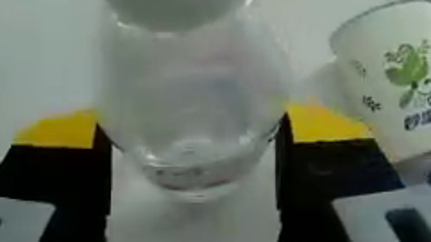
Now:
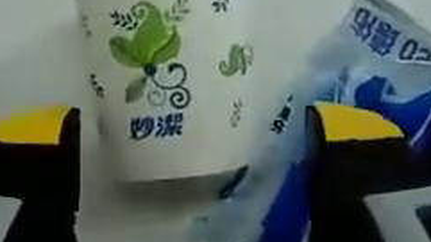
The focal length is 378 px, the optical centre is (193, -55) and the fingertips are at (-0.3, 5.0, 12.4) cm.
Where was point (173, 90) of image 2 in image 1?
[428, 95]
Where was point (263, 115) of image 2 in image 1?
out of view
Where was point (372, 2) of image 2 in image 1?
out of view
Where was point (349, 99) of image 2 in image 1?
out of view
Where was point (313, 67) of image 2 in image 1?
out of view
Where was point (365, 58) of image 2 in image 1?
out of view
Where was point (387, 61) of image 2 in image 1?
out of view
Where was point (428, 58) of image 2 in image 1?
out of view
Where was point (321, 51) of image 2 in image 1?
out of view
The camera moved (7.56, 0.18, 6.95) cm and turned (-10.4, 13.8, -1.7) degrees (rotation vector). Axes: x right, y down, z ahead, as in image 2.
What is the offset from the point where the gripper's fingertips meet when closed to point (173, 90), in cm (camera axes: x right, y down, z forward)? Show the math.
In image 1: (428, 95)
Lens distortion: too large to triangulate
Estimated depth ~ 10.5 cm
Right of the camera ~ -0.6 cm
Down from the camera ~ 4.2 cm
Offset = (right, down, depth) - fingertips = (-0.6, 4.2, 10.5) - (-0.3, 5.0, 12.4) = (-0.3, -0.8, -1.9) cm
Is that point where the fingertips would close? yes
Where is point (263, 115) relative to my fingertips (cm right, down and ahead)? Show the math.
In image 1: out of view, so can't triangulate
Estimated depth ~ 14.7 cm
Right of the camera ~ 3.0 cm
Down from the camera ~ 7.2 cm
Offset = (right, down, depth) - fingertips = (3.0, 7.2, 14.7) - (-0.3, 5.0, 12.4) = (3.3, 2.2, 2.3) cm
Is that point where the fingertips would close? no
